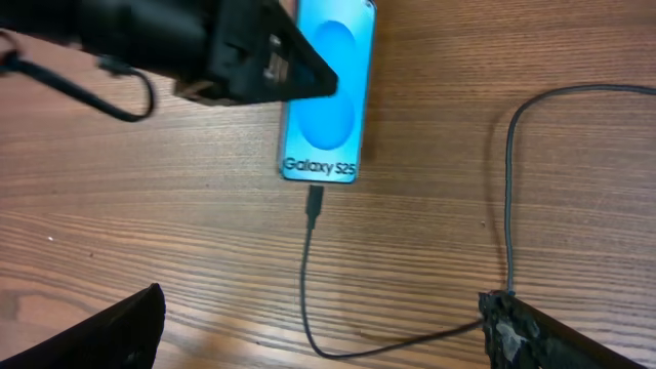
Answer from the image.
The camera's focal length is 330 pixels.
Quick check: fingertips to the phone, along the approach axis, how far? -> 7.9 inches more.
